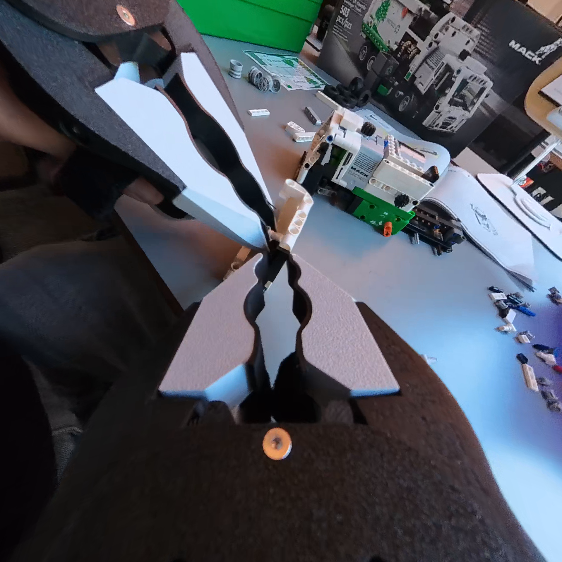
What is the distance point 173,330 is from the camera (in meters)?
0.083

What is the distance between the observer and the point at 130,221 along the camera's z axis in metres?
0.168

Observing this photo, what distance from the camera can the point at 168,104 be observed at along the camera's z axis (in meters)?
0.101

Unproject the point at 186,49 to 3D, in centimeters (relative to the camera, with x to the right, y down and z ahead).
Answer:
(-4.5, -11.1, 11.4)

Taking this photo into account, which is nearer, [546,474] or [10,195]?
[546,474]

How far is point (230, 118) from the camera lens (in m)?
0.129

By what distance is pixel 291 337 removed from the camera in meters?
0.165

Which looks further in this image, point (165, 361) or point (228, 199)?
point (228, 199)

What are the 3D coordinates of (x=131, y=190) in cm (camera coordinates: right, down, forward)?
(-7.2, -4.4, 11.4)

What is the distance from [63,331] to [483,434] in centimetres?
37.4

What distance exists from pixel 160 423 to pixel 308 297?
6.4cm

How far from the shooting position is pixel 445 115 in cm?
45.5

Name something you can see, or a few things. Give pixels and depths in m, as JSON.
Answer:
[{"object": "green bin", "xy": [252, 21], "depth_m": 0.405}, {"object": "booklet", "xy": [492, 222], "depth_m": 0.378}, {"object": "white Technic panel", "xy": [294, 210], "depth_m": 0.158}]

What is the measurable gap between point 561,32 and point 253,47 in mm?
469

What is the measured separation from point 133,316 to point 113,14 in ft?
0.852

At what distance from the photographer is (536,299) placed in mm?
307

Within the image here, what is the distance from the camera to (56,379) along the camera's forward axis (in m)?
0.212
